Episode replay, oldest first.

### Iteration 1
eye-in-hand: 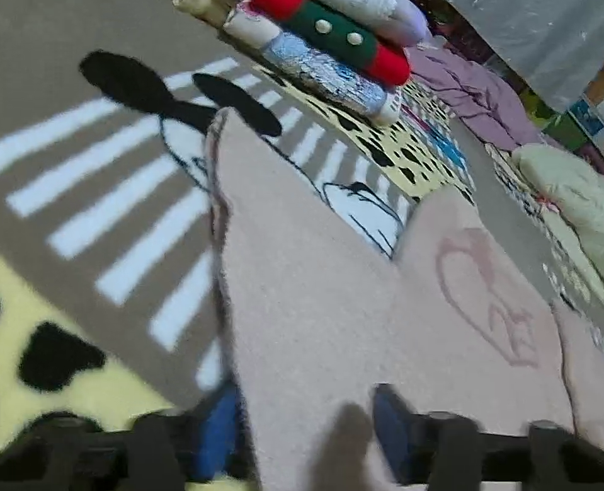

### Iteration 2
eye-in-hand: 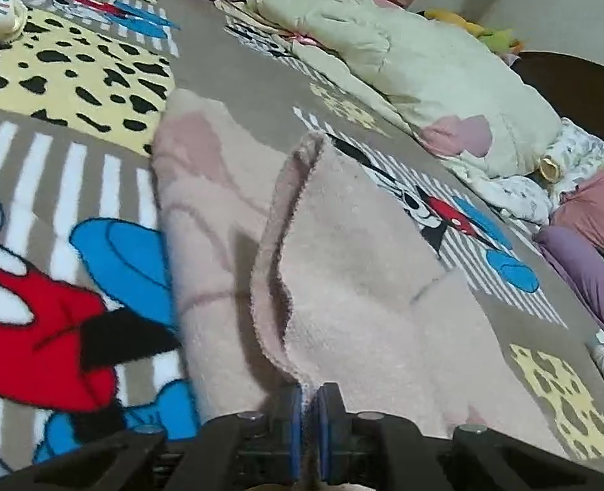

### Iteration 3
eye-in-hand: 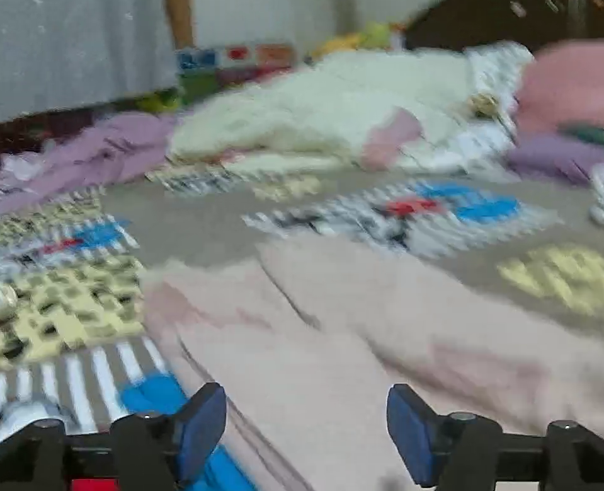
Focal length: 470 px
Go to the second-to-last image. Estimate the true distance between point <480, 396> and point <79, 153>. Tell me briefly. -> It comes to 27.5 centimetres.
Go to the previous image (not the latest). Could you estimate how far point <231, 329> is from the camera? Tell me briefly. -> 18.8 centimetres.
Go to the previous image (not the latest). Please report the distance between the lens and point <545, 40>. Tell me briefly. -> That's 146.1 centimetres.
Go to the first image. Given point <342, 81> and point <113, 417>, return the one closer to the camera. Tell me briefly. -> Pretty sure it's point <113, 417>.
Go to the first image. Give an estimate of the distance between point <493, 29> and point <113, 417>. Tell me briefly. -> Roughly 176.6 centimetres.
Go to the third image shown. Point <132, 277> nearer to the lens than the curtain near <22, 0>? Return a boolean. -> true
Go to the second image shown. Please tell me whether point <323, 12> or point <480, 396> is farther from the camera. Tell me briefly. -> Point <323, 12> is further.
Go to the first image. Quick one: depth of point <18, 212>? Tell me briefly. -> 14.1 centimetres or so.
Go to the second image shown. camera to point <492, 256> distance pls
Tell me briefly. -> Close to 57.4 centimetres.
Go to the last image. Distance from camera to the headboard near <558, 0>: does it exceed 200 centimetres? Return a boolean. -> false
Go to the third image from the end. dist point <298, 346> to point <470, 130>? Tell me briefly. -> About 126.3 centimetres apart.
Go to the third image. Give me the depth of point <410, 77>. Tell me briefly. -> Roughly 109.0 centimetres from the viewpoint.
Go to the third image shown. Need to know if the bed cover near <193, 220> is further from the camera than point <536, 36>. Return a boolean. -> false
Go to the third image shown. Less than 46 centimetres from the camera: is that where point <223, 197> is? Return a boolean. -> false
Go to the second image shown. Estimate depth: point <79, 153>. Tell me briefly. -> 25.3 centimetres, roughly.
